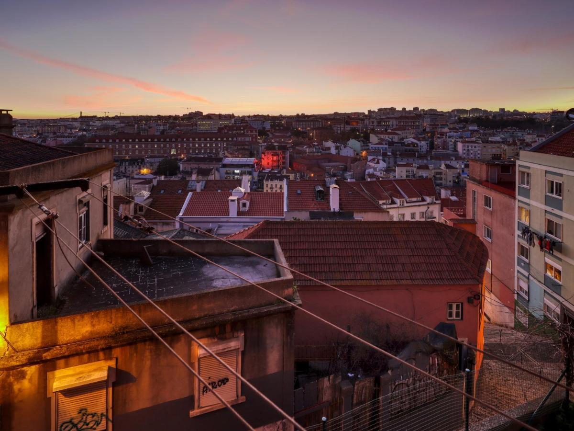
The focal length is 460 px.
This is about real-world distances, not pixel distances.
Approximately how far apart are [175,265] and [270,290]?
269 centimetres

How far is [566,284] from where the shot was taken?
1734 cm

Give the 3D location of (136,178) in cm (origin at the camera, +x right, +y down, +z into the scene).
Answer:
(-1853, -455, 5622)

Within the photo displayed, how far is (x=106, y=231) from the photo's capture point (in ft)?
33.8

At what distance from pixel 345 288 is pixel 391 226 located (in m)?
3.29

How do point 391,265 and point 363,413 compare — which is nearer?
point 363,413

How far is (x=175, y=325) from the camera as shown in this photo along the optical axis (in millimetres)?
6320

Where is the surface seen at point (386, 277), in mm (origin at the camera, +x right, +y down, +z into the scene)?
(2912, 1822, 13367)

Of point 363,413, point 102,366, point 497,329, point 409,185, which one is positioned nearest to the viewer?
point 102,366

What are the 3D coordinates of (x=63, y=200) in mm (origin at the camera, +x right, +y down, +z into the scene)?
(-3588, -235, 7363)

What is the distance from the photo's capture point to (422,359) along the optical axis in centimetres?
924

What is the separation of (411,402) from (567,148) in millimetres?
14952

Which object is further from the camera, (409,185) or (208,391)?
(409,185)

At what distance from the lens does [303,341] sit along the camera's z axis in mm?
12531

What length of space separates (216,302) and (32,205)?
2.79 m

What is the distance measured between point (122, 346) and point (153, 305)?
645 mm

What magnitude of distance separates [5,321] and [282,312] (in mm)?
3714

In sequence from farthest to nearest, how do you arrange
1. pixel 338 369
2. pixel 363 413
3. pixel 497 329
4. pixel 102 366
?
pixel 497 329, pixel 338 369, pixel 363 413, pixel 102 366

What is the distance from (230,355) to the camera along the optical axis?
22.1ft

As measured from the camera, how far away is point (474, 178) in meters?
25.9

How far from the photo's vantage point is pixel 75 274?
7969 millimetres

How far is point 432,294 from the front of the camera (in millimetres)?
13367
